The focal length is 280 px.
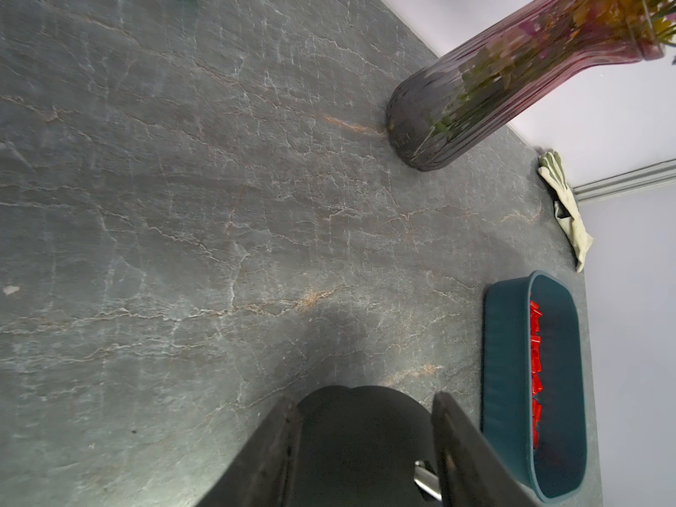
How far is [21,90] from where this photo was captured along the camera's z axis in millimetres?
174

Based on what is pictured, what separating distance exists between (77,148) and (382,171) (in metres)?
0.247

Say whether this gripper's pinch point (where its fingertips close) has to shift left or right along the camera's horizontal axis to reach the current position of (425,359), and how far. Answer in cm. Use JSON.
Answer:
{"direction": "right", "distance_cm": 9.0}

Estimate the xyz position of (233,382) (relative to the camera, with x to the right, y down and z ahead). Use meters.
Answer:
(-0.073, 0.085, 0.210)

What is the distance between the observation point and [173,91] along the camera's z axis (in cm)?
21.5

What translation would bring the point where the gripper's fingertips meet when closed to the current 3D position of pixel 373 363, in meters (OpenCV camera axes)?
(0.028, 0.050, 0.179)

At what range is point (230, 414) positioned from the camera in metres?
0.206

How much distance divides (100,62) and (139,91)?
23mm

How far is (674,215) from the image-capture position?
562 mm

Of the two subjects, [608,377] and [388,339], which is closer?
[388,339]

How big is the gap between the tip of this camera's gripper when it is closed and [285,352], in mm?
146

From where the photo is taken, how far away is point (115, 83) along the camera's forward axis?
19.7cm

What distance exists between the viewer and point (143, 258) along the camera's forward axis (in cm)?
19.3

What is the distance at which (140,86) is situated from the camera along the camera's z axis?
8.06 inches

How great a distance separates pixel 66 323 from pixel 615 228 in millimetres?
949

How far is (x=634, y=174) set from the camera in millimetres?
618

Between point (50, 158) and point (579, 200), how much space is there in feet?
3.181

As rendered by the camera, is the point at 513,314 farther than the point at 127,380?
Yes

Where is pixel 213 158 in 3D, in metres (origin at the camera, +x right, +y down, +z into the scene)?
(-0.093, -0.067, 0.223)

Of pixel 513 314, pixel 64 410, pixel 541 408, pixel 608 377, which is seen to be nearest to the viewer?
pixel 64 410

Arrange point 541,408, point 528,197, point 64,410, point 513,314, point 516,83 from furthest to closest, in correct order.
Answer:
point 528,197 → point 541,408 → point 513,314 → point 516,83 → point 64,410

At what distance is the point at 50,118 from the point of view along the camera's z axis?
179mm

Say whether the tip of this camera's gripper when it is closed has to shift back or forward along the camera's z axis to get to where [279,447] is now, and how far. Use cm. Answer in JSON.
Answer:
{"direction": "back", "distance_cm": 2.0}

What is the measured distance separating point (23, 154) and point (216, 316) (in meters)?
0.134

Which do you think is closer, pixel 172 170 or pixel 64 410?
pixel 64 410

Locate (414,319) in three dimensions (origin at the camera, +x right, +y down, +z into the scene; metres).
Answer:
(0.085, 0.068, 0.310)

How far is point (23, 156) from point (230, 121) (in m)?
0.118
